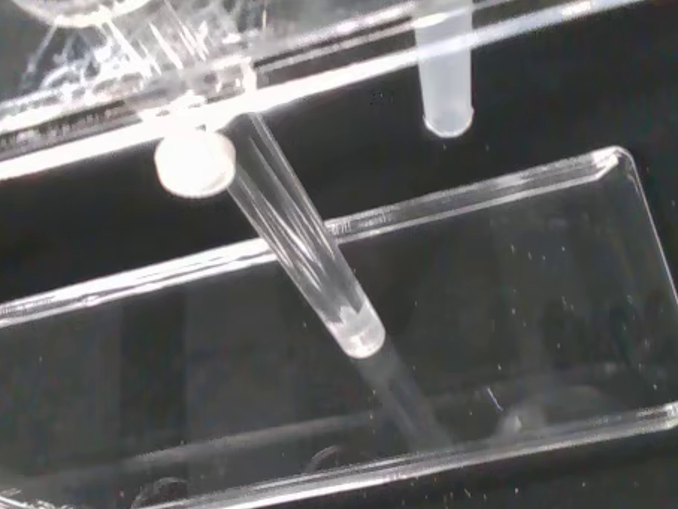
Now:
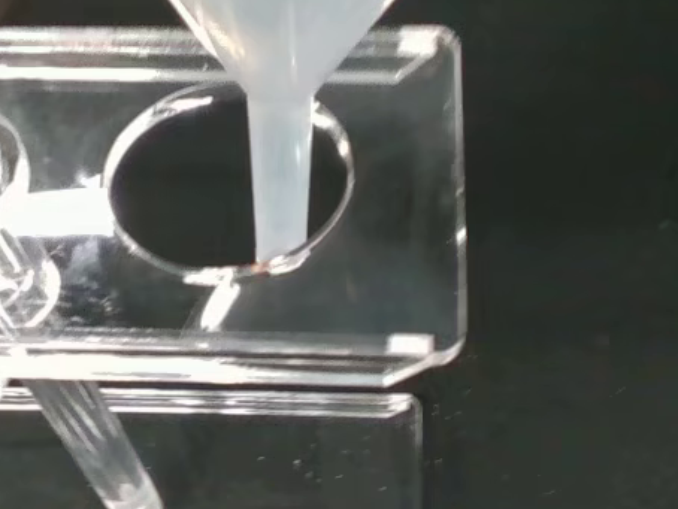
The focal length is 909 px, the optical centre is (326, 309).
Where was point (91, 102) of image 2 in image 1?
out of view
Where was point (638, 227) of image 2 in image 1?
out of view
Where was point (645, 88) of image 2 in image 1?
out of view
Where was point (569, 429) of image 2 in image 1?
out of view
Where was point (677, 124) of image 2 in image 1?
out of view
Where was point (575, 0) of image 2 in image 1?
out of view
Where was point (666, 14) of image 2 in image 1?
out of view
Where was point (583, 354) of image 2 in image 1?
out of view
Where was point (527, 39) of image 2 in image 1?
out of view
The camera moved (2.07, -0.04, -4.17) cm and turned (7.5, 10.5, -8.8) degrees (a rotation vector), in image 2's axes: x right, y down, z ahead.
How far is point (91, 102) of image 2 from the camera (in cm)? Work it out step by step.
Match in image 1: out of view, so can't triangulate
Estimated depth ≈ 18.3 cm
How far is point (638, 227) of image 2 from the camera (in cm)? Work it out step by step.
Match in image 1: out of view, so can't triangulate
Estimated depth ≈ 39.1 cm
